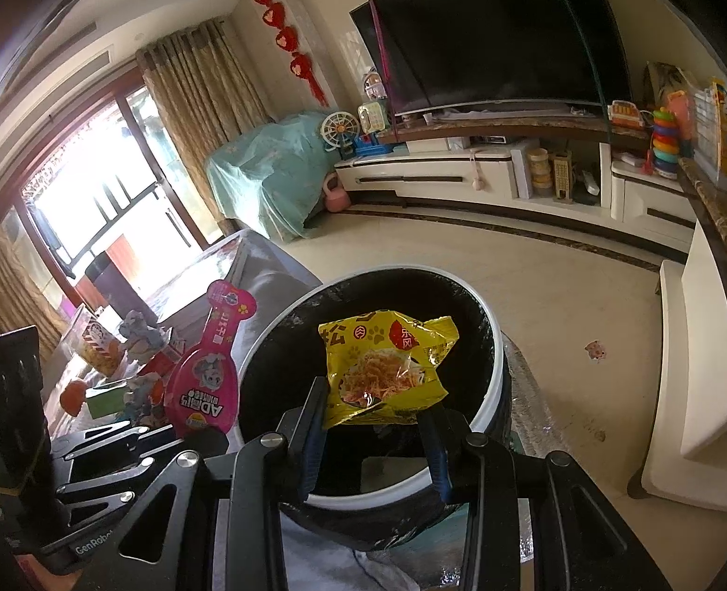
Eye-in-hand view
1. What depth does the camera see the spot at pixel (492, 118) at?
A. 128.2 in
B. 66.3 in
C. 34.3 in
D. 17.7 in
C. 34.3 in
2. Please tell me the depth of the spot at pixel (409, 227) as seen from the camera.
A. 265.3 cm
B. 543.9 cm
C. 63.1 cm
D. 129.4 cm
D. 129.4 cm
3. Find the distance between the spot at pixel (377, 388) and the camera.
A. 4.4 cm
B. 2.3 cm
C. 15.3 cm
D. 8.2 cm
D. 8.2 cm
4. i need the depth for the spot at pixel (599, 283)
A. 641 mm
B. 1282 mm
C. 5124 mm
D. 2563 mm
A. 641 mm
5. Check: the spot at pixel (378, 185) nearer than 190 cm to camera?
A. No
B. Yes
B. Yes
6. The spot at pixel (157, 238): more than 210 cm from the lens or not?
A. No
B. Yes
B. Yes
